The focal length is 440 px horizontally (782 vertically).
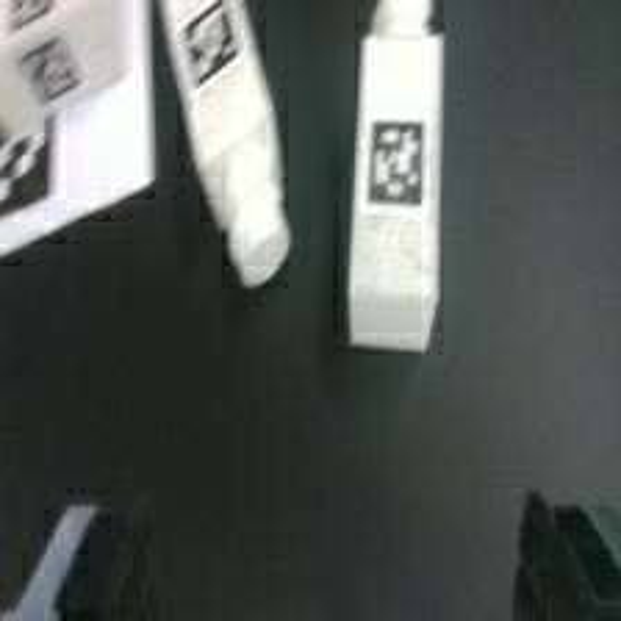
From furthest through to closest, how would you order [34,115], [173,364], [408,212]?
[34,115]
[173,364]
[408,212]

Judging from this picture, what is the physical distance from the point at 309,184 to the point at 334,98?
1.10 inches

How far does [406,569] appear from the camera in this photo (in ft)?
0.521

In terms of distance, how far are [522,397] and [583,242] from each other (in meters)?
0.046

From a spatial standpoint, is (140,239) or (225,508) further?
(140,239)

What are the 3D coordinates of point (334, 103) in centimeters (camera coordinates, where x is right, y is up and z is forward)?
(0.9, 5.3, 20.6)

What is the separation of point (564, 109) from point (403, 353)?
0.094 meters

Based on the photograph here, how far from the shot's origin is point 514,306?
0.175 meters

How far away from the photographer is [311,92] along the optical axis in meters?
0.209

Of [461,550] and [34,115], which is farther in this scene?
[34,115]

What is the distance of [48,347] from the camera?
197 mm

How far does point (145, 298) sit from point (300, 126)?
83 mm

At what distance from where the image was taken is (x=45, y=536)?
0.585 ft

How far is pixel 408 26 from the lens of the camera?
0.591 feet

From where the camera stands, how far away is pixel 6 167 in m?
0.221

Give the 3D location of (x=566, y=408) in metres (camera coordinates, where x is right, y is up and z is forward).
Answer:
(0.094, -0.022, 0.164)

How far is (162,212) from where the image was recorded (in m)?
0.205

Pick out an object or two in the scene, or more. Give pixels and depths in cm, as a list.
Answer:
- marker board [56,126]: 22.2 cm
